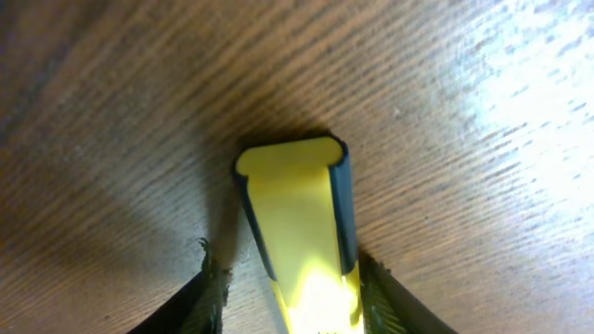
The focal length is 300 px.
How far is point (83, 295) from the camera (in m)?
0.104
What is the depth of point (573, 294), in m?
0.102
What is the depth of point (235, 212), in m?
0.080
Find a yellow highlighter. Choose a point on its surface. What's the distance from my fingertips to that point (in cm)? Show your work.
Where the fingertips would meet: at (293, 276), depth ~ 9.5 cm
Yellow highlighter: at (291, 174), depth ~ 5.9 cm
Forward = object depth - fingertip depth = 5.9 - 9.5 = -3.6 cm
Right of the fingertips ~ 0.0 cm
Down from the fingertips ~ -3.3 cm
Distance = sqrt(forward**2 + right**2 + down**2) = sqrt((-3.6)**2 + 0.0**2 + (-3.3)**2) = 4.9 cm
